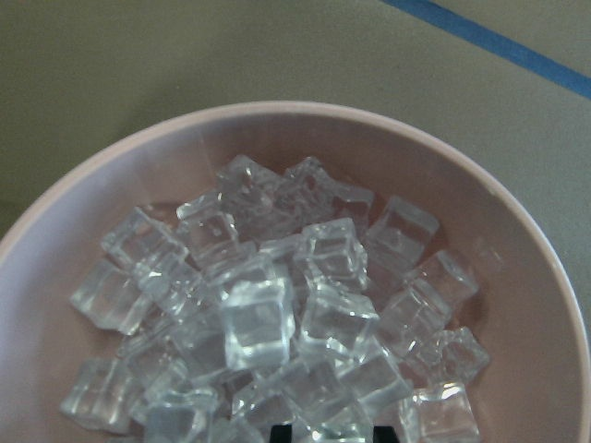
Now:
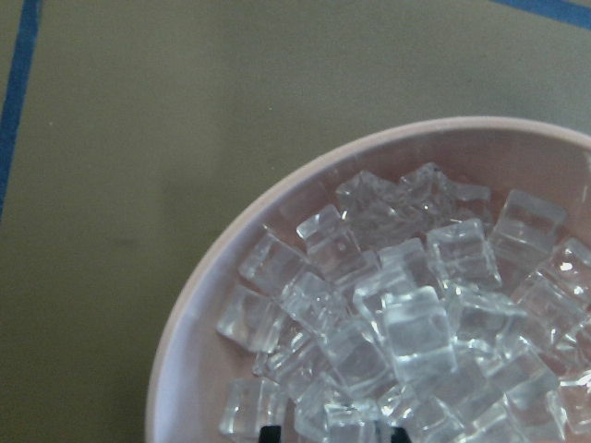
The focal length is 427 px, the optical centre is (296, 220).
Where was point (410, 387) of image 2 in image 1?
[263, 382]
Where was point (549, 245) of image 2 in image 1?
[422, 255]
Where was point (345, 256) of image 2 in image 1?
[220, 242]
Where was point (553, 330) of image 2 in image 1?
[414, 341]
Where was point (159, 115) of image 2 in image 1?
[59, 76]
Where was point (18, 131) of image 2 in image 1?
out of view
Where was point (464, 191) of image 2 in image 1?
[347, 191]
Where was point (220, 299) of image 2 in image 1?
[75, 269]
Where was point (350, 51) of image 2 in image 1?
[266, 41]
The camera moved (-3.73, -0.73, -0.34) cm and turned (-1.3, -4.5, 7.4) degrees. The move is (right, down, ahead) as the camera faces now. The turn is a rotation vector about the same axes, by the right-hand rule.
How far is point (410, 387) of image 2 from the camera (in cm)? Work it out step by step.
Match in image 1: (263, 382)
Lens distortion: small
With the camera's turn undone = (263, 382) rotated by (1.3, 4.5, -7.4) degrees = (317, 372)
Shift in x = 317 - 410 = -93 px
Pixels from centre = 317 - 296 = 21 px
Depth = (focal length * move right - pixels from centre * move ahead) / shift = (427 * (-3.73) - 21 * (-0.34)) / (-93) = (-1592.71 - (-7.14)) / (-93) = -1585.57 / (-93) = 17.0 cm
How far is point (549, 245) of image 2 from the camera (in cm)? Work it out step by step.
Match in image 1: (422, 255)
Lens distortion: small
With the camera's turn undone = (422, 255) rotated by (1.3, 4.5, -7.4) degrees = (462, 227)
Shift in x = 462 - 549 = -87 px
Pixels from centre = 462 - 296 = 166 px
Depth = (focal length * move right - pixels from centre * move ahead) / shift = (427 * (-3.73) - 166 * (-0.34)) / (-87) = (-1592.71 - (-56.44)) / (-87) = -1536.27 / (-87) = 17.7 cm
